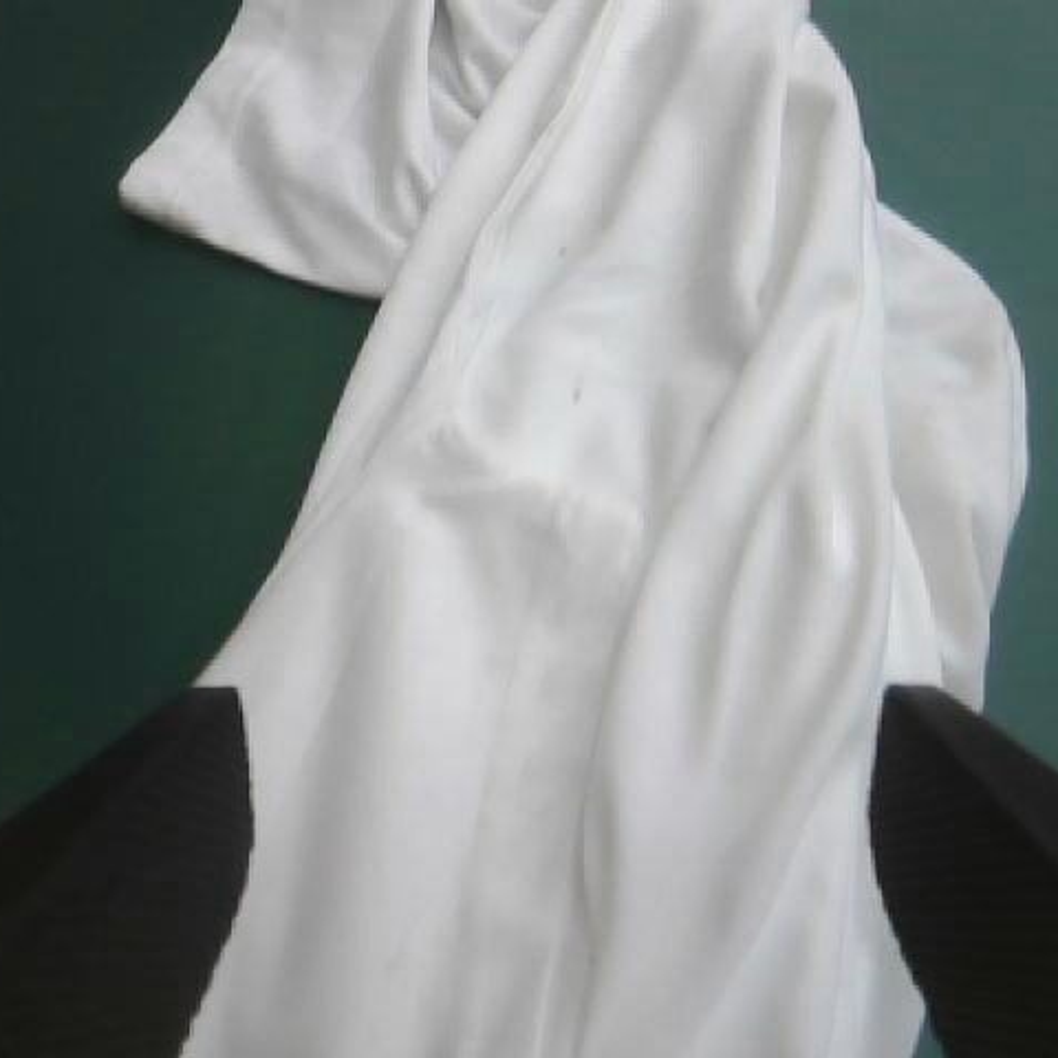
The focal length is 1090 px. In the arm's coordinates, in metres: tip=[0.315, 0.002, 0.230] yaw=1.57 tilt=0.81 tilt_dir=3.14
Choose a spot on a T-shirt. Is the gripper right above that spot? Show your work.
T-shirt: pixel (613, 441)
Where the gripper would land: (568, 885)
Gap right in the picture: about 0.015 m
Gap up in the picture: about 0.111 m
Picture right, in the arm's axes = (cos(yaw), sin(yaw)) = (cos(1.57), sin(1.57)) = (0.001, 1.000)
Picture up, in the arm's axes = (-sin(yaw), cos(yaw)) = (-1.000, 0.001)
Move = gap right * picture right + gap up * picture up = 0.015 * (0.001, 1.000) + 0.111 * (-1.000, 0.001) = (-0.111, 0.015) m
Goal = tip + move = (0.315, 0.002) + (-0.111, 0.015) = (0.204, 0.017) m
Length of the move = sqrt((-0.111)^2 + 0.015^2) = 0.112 m
Lined up (within 0.02 m)? 0.112 >= 0.02, so no
